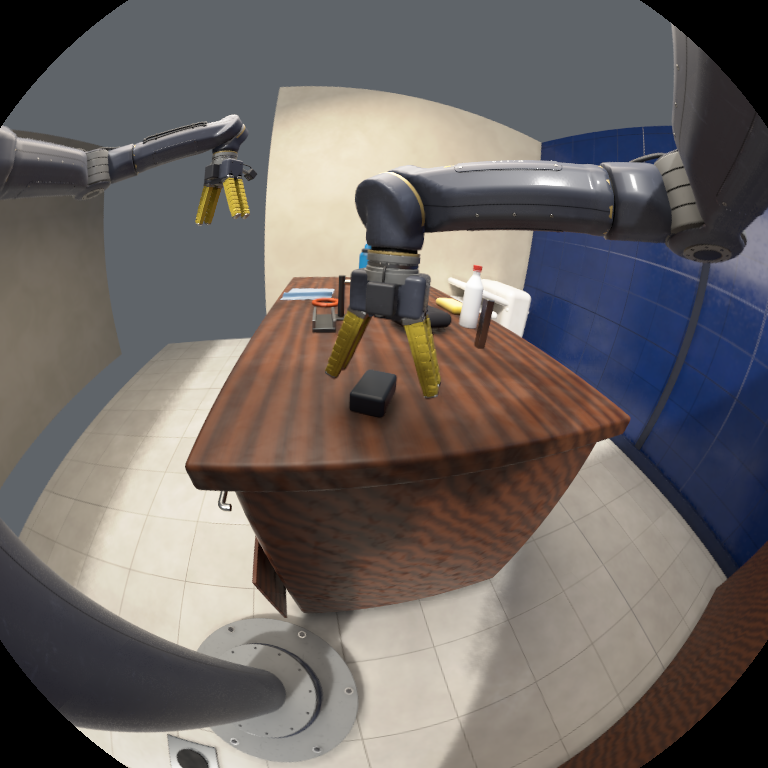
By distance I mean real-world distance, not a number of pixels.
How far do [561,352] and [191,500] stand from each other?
3041 millimetres

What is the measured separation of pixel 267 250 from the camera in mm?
2084

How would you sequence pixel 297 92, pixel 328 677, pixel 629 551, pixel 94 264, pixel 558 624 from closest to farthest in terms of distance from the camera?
pixel 328 677 → pixel 558 624 → pixel 629 551 → pixel 297 92 → pixel 94 264

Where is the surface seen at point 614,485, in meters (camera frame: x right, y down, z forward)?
(1.484, 0.653, 1.273)

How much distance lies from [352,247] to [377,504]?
2.312 metres

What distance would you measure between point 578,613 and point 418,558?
0.886 m

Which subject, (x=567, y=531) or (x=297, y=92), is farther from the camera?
(x=297, y=92)

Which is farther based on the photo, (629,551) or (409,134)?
(409,134)

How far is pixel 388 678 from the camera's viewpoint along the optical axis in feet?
1.718

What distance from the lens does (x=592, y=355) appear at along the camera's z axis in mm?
1918

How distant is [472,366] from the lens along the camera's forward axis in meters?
0.580

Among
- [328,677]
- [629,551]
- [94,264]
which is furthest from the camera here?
[94,264]

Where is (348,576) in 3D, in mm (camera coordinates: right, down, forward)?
(-85, 461, 553)

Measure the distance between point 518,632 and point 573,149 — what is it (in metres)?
3.543

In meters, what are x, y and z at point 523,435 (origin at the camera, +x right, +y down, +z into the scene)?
(0.210, 0.077, 0.378)

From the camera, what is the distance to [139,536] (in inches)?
30.29

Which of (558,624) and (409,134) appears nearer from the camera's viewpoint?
(558,624)

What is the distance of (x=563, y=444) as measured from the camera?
0.396 meters

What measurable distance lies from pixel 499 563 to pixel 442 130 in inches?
123.17

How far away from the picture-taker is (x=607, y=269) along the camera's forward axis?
5.346 feet

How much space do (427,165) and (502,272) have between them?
1.349 metres

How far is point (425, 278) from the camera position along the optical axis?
0.973 ft

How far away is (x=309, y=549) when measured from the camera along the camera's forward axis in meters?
0.454
